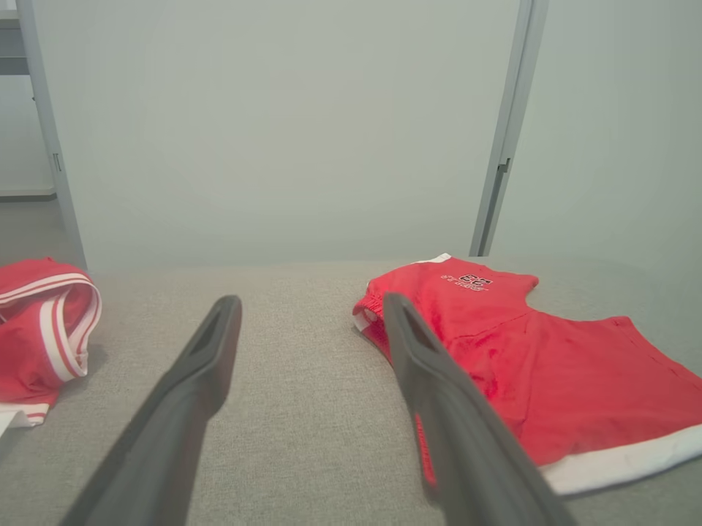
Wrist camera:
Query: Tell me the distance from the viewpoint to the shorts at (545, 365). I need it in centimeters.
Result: 33.7
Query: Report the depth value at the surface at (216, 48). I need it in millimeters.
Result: 665
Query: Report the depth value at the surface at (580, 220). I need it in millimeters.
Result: 1031
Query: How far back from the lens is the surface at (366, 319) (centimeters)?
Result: 36.8
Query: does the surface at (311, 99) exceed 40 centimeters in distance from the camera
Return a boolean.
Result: true
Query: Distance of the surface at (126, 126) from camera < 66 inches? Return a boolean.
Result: true
